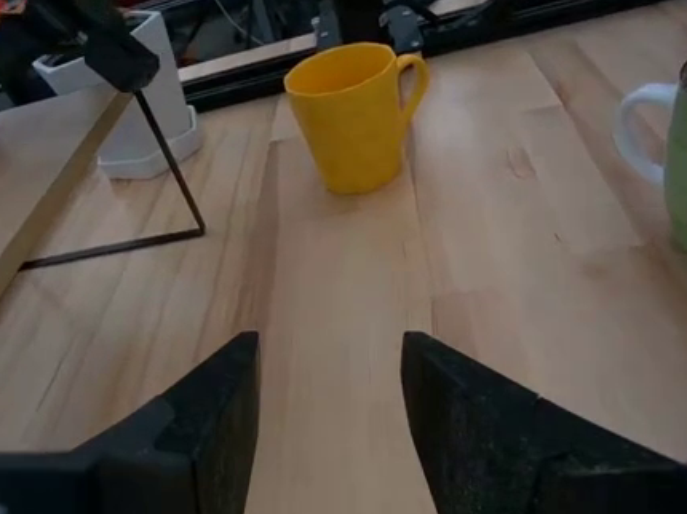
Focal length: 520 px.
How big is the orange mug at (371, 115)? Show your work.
Real span ≈ 11.6 cm
Edges: (341, 46), (397, 175)
Span in pixels = √((397 - 341)² + (175 - 46)²) = 141 px
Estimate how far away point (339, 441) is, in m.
0.282
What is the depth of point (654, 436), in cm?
23.9
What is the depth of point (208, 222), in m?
0.474
